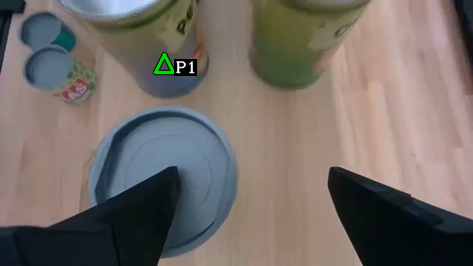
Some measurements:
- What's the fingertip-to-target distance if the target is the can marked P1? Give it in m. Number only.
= 0.094
